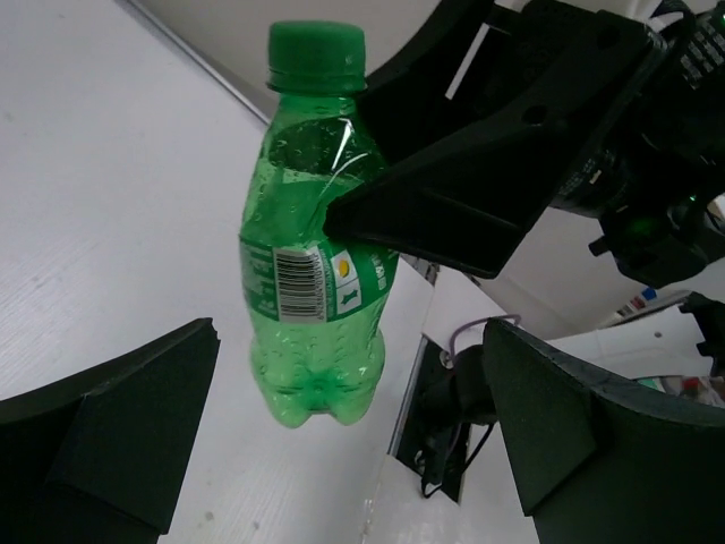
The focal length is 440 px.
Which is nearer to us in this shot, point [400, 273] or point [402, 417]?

point [402, 417]

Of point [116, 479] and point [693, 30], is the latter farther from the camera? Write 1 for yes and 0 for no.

1

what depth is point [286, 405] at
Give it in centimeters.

17.9 cm

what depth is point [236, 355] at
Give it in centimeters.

47.2 cm

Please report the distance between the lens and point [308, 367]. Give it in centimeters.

16.9 cm

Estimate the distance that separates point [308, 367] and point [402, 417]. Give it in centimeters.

43.6 cm

